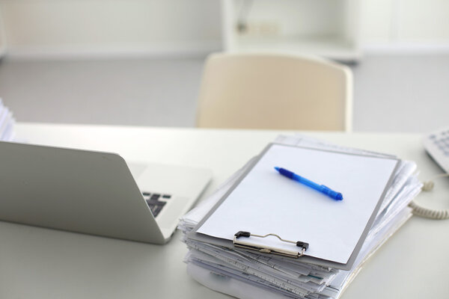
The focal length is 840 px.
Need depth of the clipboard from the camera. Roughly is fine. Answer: 124 cm
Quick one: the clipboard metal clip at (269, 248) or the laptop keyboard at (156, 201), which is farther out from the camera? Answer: The laptop keyboard
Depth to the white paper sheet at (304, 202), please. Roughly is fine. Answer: 124 cm
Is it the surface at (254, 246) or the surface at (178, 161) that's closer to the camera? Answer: The surface at (254, 246)
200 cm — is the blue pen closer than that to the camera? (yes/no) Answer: Yes
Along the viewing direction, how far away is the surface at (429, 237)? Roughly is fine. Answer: 126 cm
